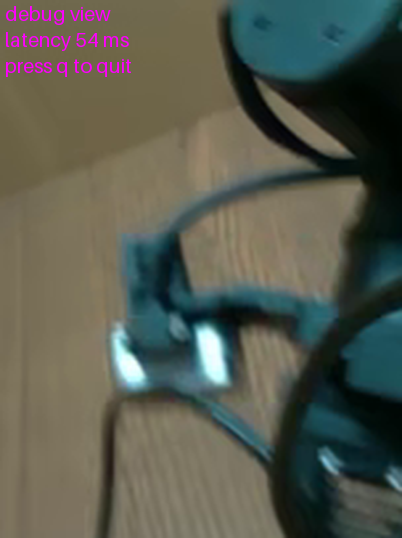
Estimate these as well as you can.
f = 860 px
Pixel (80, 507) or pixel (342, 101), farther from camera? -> pixel (80, 507)
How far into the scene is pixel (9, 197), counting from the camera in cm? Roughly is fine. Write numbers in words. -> one hundred eleven centimetres
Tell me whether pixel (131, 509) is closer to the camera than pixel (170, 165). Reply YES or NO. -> YES
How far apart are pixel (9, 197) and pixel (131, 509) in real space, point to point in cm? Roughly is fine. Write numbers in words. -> fifty-five centimetres
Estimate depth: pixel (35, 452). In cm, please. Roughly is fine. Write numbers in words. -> seventy-five centimetres
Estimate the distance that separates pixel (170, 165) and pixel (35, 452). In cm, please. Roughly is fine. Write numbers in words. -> forty centimetres
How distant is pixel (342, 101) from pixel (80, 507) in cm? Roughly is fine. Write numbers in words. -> fifty-three centimetres
